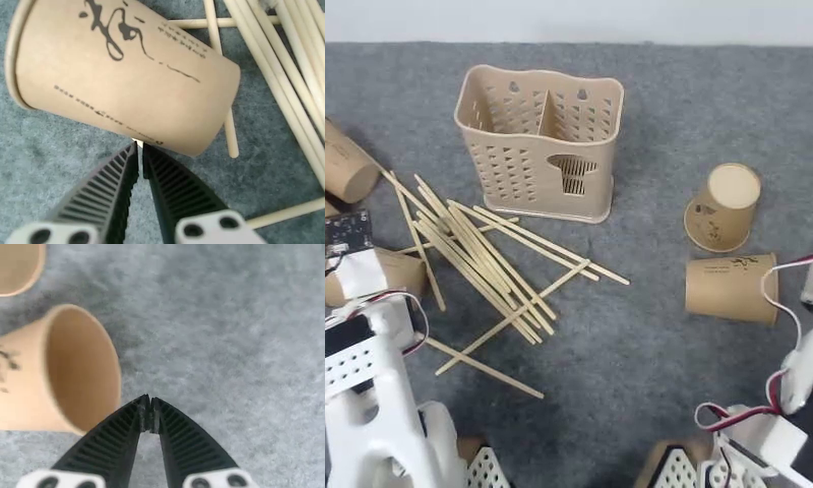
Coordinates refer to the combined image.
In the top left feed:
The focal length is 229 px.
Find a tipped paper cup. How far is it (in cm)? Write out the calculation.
Position in the image: (122, 76)
Endpoints: (8, 34), (234, 98)
Size in pixels = √((234 - 8)² + (98 - 34)²) = 235 px
Real size ≈ 8.9 cm
Distance = focal length · real size / size in pixels = 229 · 8.9 / 235 = 8.7 cm
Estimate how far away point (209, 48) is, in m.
0.099
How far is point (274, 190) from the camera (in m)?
0.140
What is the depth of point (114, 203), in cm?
8.7
